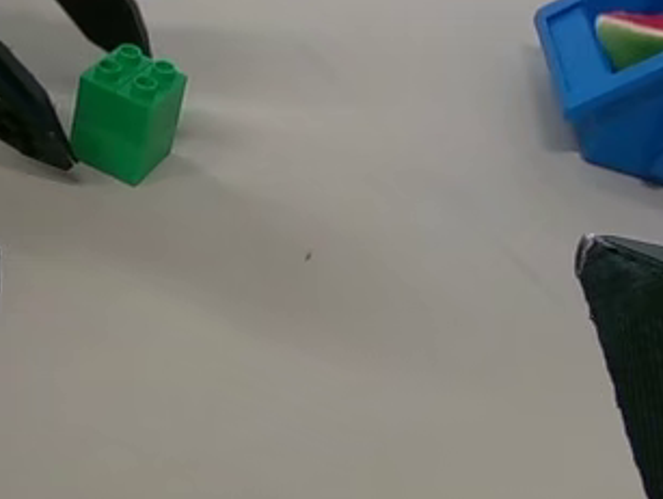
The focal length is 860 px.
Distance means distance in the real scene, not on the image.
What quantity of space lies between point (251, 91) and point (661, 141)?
184 mm

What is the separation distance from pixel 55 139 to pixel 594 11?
0.327m

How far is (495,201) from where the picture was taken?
1.188 feet

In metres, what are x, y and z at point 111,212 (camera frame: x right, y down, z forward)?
(-0.075, -0.013, 0.289)

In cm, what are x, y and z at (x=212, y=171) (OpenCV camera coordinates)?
(-4.5, -3.0, 32.6)

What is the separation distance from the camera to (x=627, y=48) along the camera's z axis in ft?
1.377

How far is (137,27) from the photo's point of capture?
335mm

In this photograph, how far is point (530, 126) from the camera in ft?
1.389

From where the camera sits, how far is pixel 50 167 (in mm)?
298

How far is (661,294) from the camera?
90 mm

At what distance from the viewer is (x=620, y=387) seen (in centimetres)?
10.0

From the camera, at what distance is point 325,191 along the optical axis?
33.7 centimetres

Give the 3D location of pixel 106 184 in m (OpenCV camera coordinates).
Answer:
(-0.080, -0.023, 0.300)

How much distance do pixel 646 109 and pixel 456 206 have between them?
107 millimetres

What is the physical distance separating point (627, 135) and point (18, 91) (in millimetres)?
268

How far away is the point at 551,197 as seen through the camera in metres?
0.375
